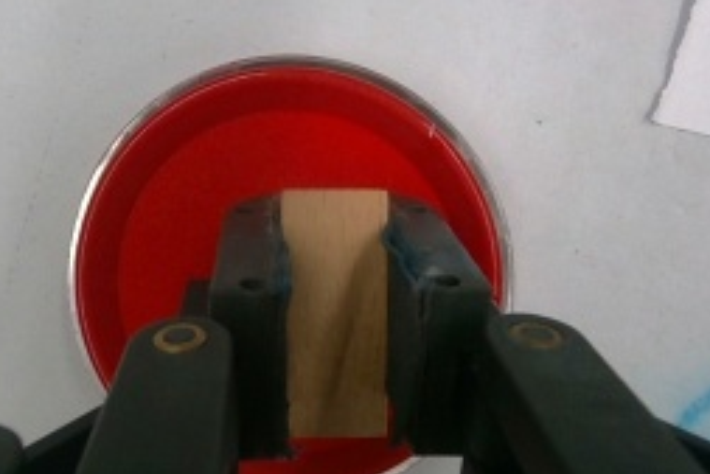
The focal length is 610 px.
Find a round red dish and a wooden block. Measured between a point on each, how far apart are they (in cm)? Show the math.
Round red dish: at (279, 124), depth: about 10.7 cm
Wooden block: at (332, 220), depth: about 9.3 cm
Gap across the image: about 2.0 cm
Depth gap = 10.7 - 9.3 = 1.4 cm
Total distance = sqrt(gap across the image^2 + depth gap^2) = sqrt(2.0^2 + 1.4^2) = 2.4 cm
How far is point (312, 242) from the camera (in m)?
0.093
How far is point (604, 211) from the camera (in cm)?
11.7
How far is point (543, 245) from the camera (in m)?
0.119
